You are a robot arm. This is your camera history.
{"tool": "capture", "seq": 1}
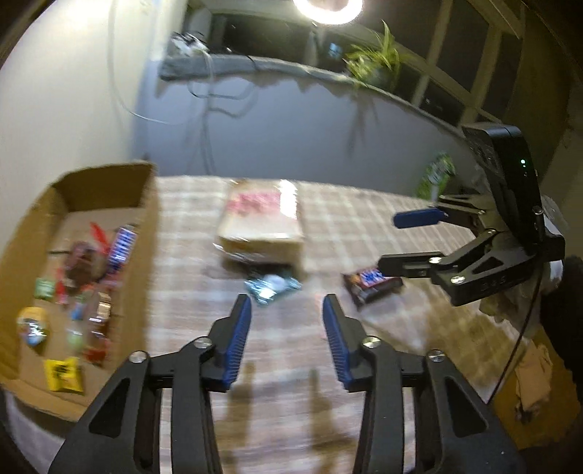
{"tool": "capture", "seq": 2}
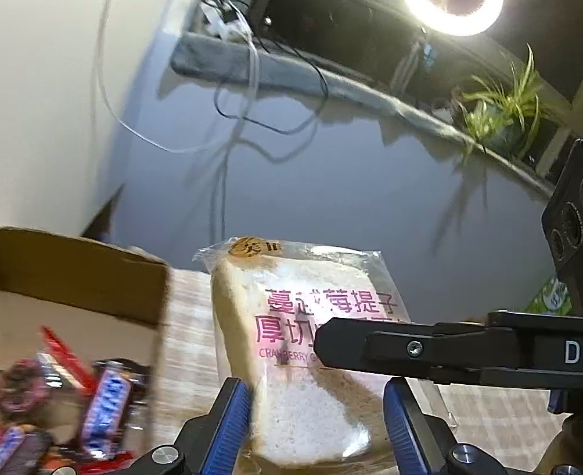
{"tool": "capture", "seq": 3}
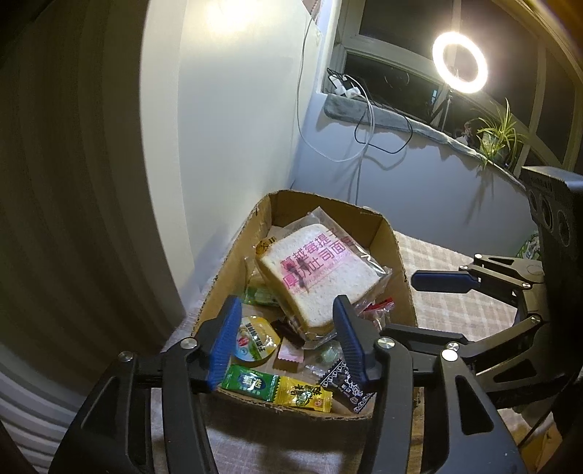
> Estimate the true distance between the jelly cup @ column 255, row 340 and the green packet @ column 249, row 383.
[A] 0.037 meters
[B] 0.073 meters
[A] 0.037 meters
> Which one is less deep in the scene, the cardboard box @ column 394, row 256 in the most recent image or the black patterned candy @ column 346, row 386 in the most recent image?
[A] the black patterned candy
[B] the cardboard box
[A] the black patterned candy
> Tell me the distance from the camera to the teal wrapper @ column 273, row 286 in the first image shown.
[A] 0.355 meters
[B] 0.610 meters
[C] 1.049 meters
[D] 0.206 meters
[D] 0.206 meters
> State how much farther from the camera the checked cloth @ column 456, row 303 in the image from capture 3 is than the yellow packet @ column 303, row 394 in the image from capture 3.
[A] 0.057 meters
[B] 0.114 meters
[B] 0.114 meters
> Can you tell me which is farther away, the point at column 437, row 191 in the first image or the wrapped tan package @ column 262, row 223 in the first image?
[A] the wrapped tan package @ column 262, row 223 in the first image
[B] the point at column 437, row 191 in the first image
[B] the point at column 437, row 191 in the first image
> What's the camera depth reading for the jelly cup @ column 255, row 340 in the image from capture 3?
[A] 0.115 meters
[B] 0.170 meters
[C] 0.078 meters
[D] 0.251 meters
[B] 0.170 meters
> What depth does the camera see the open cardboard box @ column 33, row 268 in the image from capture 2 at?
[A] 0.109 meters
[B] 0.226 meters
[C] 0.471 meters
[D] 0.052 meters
[B] 0.226 meters
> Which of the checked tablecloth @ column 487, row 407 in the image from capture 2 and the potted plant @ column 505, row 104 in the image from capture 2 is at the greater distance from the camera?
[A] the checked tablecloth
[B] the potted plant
[B] the potted plant
